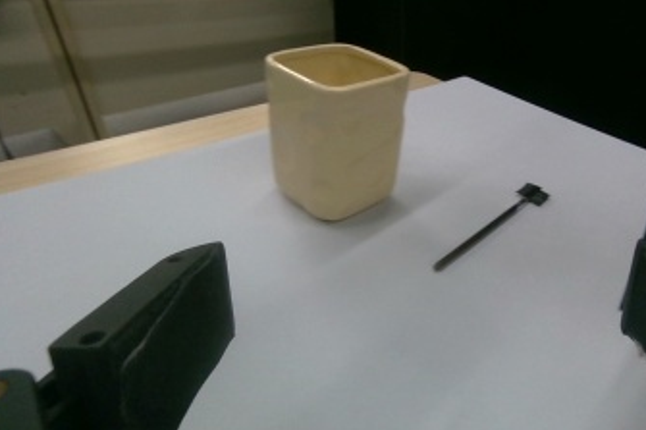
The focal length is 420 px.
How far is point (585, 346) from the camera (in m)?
0.261
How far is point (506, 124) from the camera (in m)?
0.513
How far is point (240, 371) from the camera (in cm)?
22.3
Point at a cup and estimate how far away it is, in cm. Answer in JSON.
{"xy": [336, 128], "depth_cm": 27.3}
